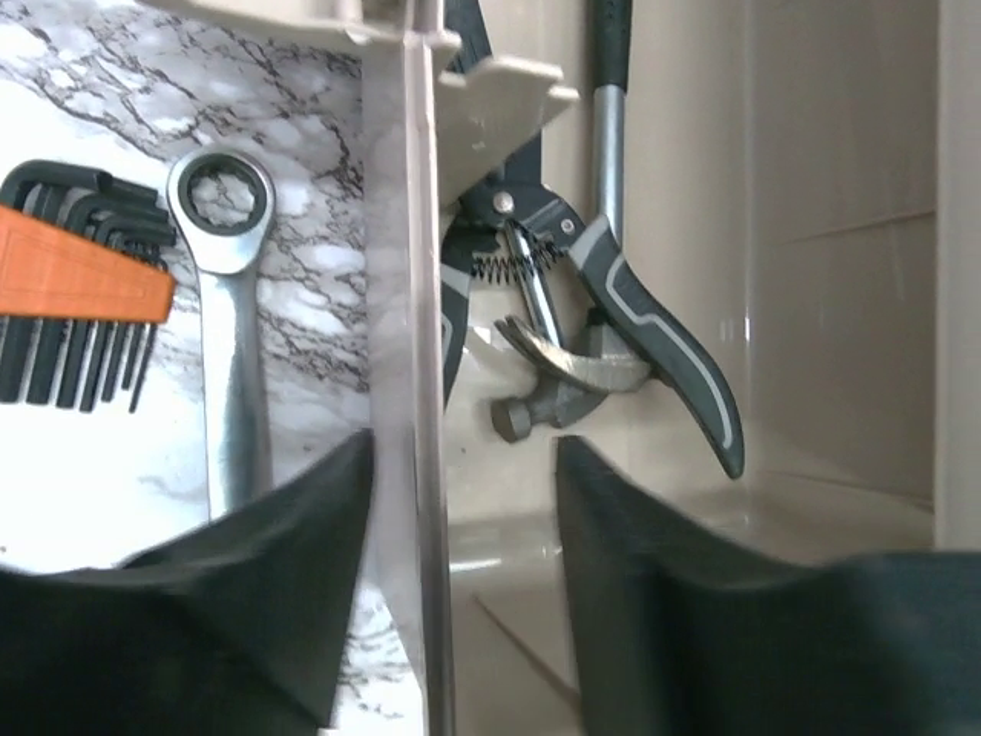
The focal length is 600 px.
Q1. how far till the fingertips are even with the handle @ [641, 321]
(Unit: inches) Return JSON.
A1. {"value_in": 2.8}

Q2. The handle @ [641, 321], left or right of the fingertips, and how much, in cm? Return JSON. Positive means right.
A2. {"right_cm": 5.9}

